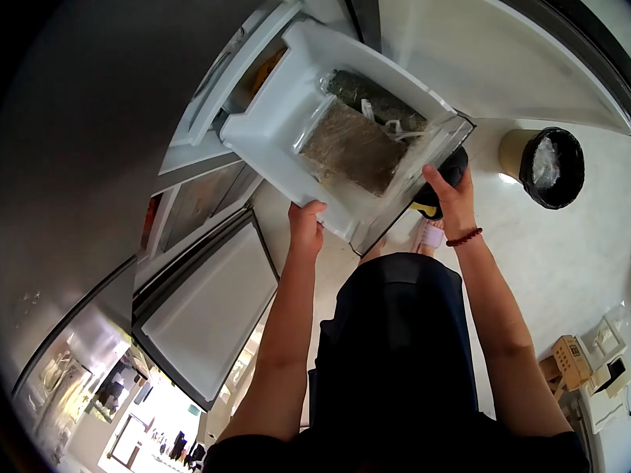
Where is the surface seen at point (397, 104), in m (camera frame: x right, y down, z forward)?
(0.172, -0.293, 0.455)

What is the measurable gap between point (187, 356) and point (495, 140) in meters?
1.34

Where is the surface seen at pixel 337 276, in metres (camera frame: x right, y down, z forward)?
(0.105, 0.195, 1.169)

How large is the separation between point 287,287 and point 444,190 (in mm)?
291

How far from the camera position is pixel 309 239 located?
421mm

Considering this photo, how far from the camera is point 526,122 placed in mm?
625

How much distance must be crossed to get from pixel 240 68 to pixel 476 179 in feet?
3.01

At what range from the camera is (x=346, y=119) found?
47.1 centimetres

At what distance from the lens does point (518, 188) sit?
780mm

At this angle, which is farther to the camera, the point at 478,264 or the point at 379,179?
the point at 379,179

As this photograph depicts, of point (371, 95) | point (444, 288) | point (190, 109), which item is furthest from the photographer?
point (444, 288)

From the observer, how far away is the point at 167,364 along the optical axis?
0.49 metres

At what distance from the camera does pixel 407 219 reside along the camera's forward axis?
0.95 meters

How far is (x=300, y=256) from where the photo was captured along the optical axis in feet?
1.35

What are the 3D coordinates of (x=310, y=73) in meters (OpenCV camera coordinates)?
(-0.024, -0.395, 0.494)

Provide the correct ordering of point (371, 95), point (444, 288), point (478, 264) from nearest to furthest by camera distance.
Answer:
point (478, 264)
point (371, 95)
point (444, 288)

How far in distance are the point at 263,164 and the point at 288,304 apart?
0.28 m

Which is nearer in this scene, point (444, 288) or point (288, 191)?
point (288, 191)

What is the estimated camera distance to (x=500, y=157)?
749mm

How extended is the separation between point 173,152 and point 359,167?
373mm

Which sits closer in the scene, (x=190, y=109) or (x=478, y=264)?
(x=478, y=264)

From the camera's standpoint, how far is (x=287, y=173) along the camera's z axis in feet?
1.60

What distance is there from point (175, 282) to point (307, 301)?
0.44 meters
